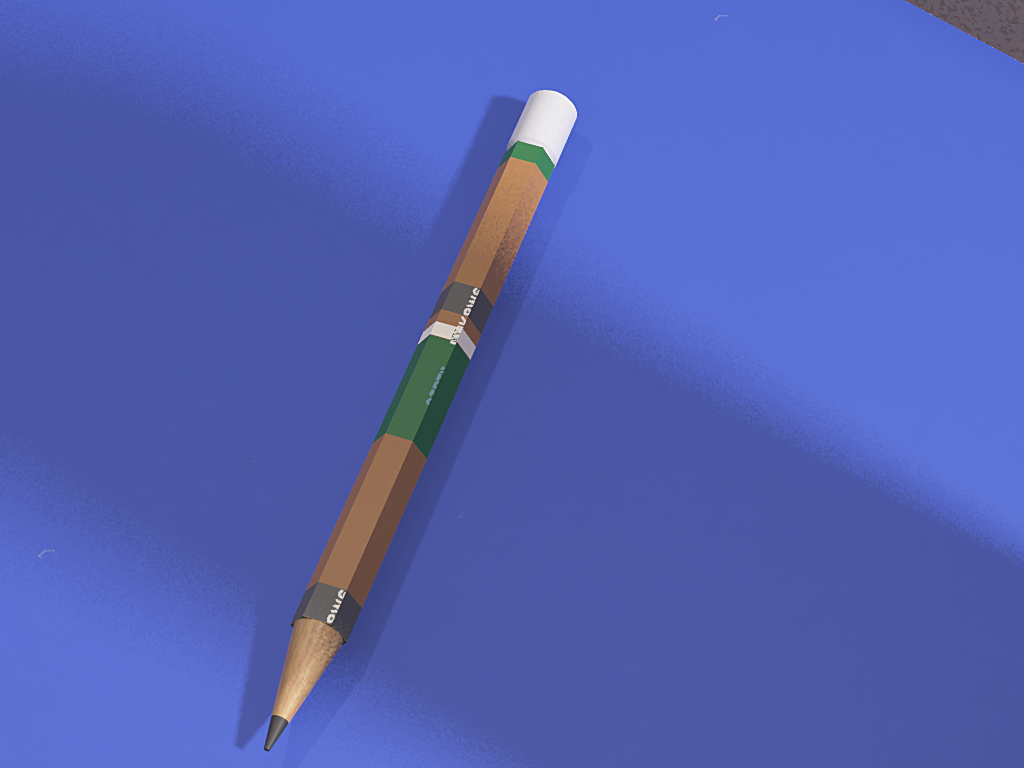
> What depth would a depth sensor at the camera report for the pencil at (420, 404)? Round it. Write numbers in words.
Fifteen inches
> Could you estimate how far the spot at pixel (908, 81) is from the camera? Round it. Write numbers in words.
Eighteen inches
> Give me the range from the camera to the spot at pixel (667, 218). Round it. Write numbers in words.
Seventeen inches
